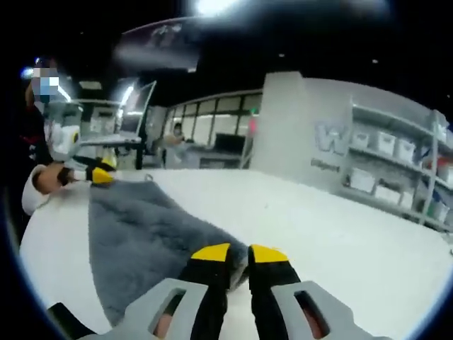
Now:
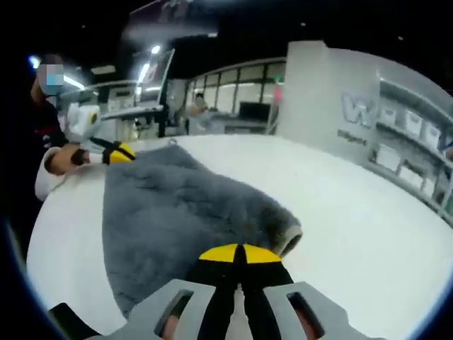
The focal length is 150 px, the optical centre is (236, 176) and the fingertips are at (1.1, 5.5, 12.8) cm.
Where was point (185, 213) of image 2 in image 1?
[160, 246]
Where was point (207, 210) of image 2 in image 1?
[178, 243]
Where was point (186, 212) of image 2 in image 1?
[161, 245]
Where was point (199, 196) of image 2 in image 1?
[172, 232]
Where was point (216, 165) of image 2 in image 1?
[187, 201]
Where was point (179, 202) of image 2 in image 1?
[154, 237]
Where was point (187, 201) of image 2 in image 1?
[162, 236]
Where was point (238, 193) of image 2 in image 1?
[203, 231]
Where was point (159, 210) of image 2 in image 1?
[138, 243]
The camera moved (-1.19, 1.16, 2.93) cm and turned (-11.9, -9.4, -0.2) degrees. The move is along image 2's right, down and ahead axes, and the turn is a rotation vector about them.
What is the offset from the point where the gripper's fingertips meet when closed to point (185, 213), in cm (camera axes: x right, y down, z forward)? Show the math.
In image 1: (160, 246)
Lens distortion: too large to triangulate
Depth: about 13.8 cm
Right of the camera: about -4.9 cm
Down from the camera: about 3.6 cm
From the fingertips = (right, down, depth) - fingertips = (-4.9, 3.6, 13.8) - (1.1, 5.5, 12.8) = (-6.0, -1.9, 1.0) cm
Is that point where the fingertips would close? no
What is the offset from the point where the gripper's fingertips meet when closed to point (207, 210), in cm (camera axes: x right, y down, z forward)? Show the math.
In image 1: (178, 243)
Lens distortion: too large to triangulate
Depth: about 14.4 cm
Right of the camera = (x - centre x) * depth / focal length = (207 - 236) * 14.4 / 150 = -2.8 cm
Down from the camera = (y - centre y) * depth / focal length = (210 - 176) * 14.4 / 150 = 3.3 cm
From the fingertips = (right, down, depth) - fingertips = (-2.8, 3.3, 14.4) - (1.1, 5.5, 12.8) = (-3.9, -2.2, 1.6) cm
Is that point where the fingertips would close? no
